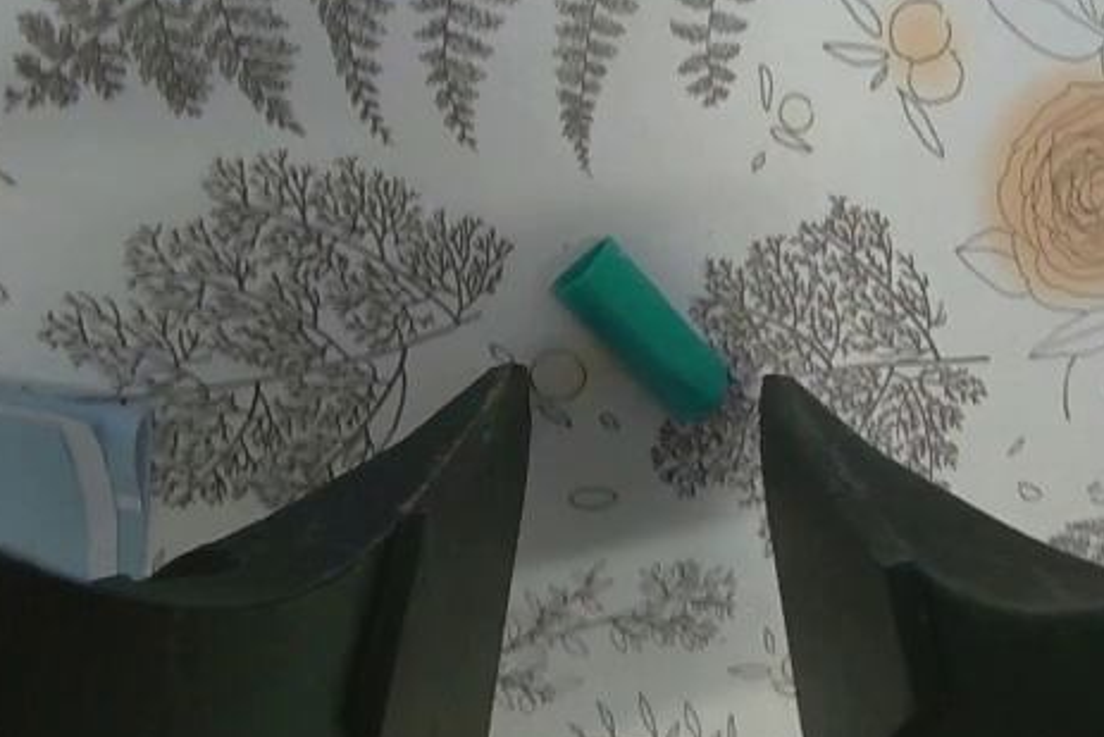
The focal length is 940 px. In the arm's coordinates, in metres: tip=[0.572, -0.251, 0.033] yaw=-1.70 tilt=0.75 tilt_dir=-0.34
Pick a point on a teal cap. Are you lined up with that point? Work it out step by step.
Teal cap: pixel (604, 285)
Where the gripper would land if lowered vertically: (640, 389)
Offset right in the picture ≈ -0.006 m
Offset up in the picture ≈ 0.018 m
Picture right, in the arm's axes = (cos(yaw), sin(yaw)) = (cos(-1.70), sin(-1.70)) = (-0.129, -0.992)
Picture up, in the arm's axes = (-sin(yaw), cos(yaw)) = (0.992, -0.129)
Move = offset right * picture right + offset up * picture up = -0.006 * (-0.129, -0.992) + 0.018 * (0.992, -0.129) = (0.019, 0.004) m
New position = tip + move = (0.572, -0.251) + (0.019, 0.004) = (0.591, -0.247) m
Length of the move = sqrt(0.019^2 + 0.004^2) = 0.019 m
Lined up (within 0.02 m)? 0.019 < 0.02, so yes
